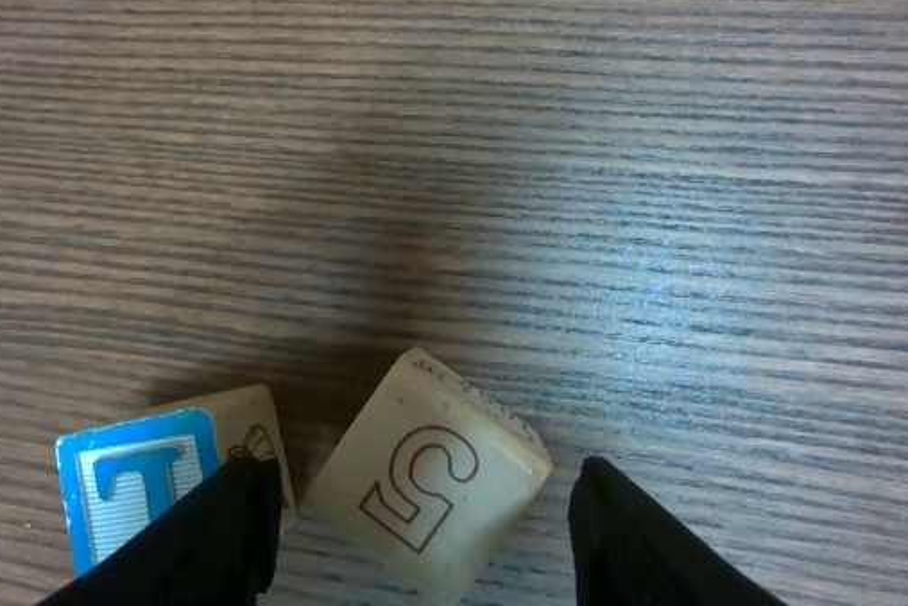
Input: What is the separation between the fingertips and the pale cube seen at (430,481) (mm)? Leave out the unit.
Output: 7
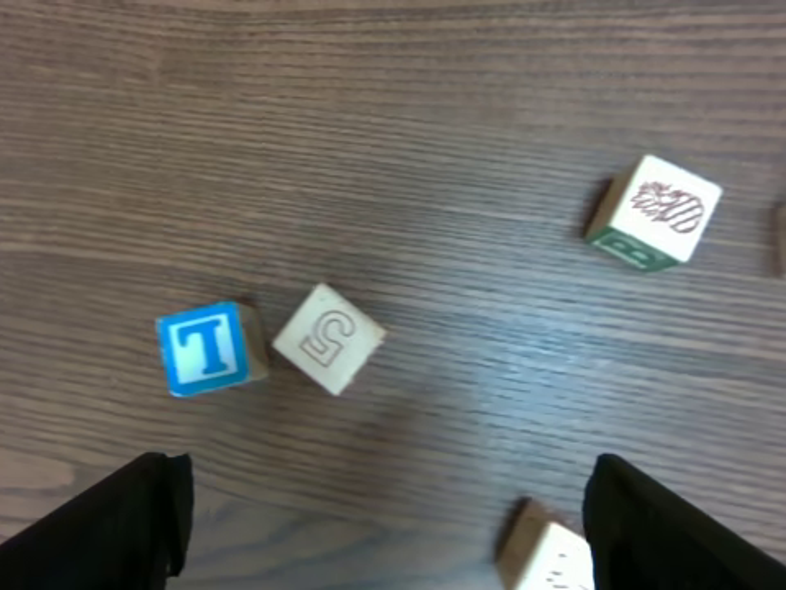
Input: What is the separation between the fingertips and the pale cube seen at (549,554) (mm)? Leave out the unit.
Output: 127
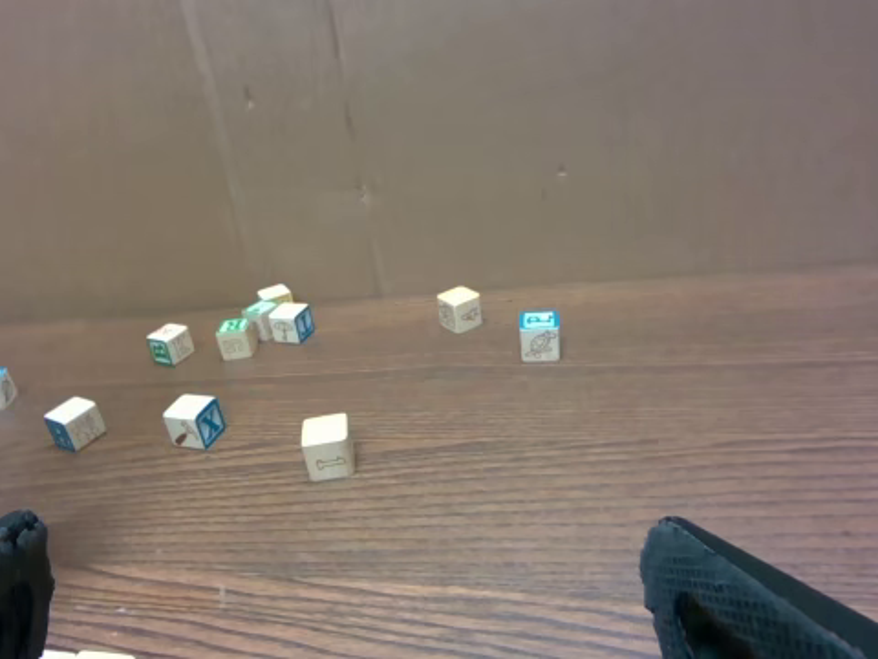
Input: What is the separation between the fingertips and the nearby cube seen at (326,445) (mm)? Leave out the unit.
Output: 297
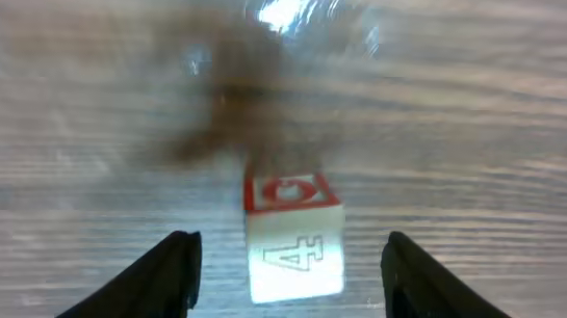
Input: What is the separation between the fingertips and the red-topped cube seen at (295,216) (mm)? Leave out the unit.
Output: 11
